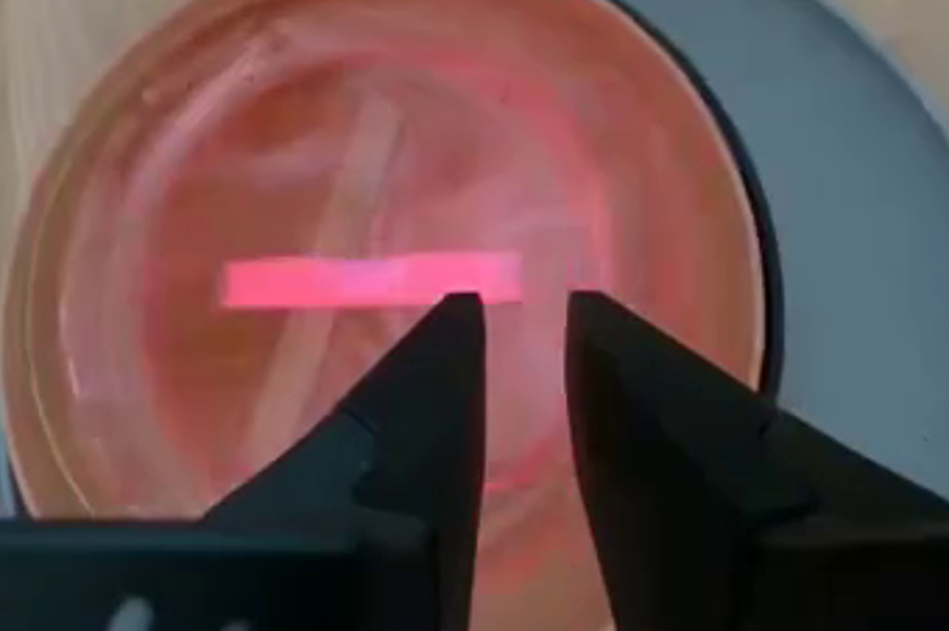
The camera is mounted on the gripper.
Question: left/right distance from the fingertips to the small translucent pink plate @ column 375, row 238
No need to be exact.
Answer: Left: 3 cm.

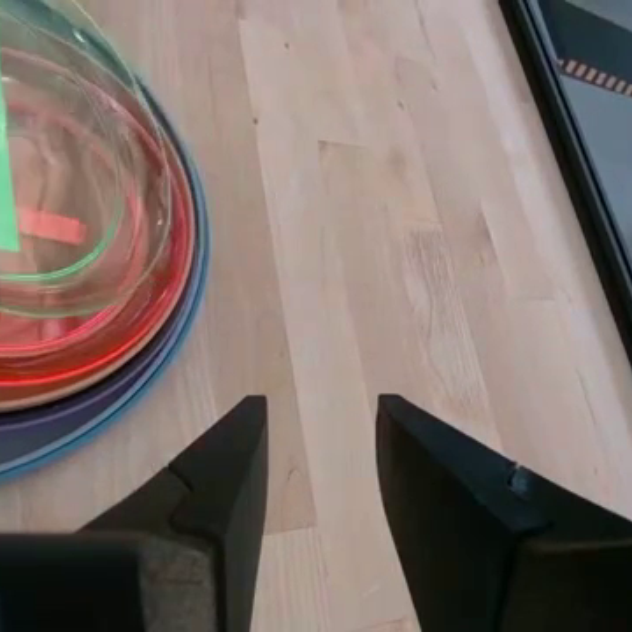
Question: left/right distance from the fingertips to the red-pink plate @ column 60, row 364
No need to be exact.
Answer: Left: 9 cm.

